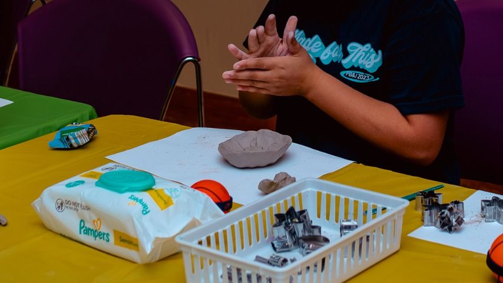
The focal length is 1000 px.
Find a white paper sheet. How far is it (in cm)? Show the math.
Location: (211, 165)
Edge pixels: (108, 156), (348, 163)
Size in pixels = √((348 − 108)² + (163 − 156)²) = 240 px
Physical size ≈ 31.7 cm
Distance = focal length × physical size / size in pixels = 1000 × 31.7 / 240 = 132.1 cm
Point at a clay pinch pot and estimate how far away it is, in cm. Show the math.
Location: (254, 148)
Edge pixels: (220, 153), (291, 143)
Size in pixels = √((291 − 220)² + (153 − 143)²) = 72 px
Physical size ≈ 9.3 cm
Distance = focal length × physical size / size in pixels = 1000 × 9.3 / 72 = 129.2 cm
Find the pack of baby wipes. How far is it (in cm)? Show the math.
Location: (123, 212)
Edge pixels: (32, 205), (221, 216)
Size in pixels = √((221 − 32)² + (216 − 205)²) = 189 px
Physical size ≈ 20.4 cm
Distance = focal length × physical size / size in pixels = 1000 × 20.4 / 189 = 107.9 cm
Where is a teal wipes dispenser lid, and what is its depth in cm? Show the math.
Location: (126, 181)
Edge pixels: (96, 181), (155, 181)
Size in pixels = 155 − 96 = 59 px
Physical size ≈ 6.4 cm
Distance = focal length × physical size / size in pixels = 1000 × 6.4 / 59 = 108.5 cm
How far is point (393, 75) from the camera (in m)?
1.432
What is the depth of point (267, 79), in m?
1.386
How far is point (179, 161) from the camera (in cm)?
132.9
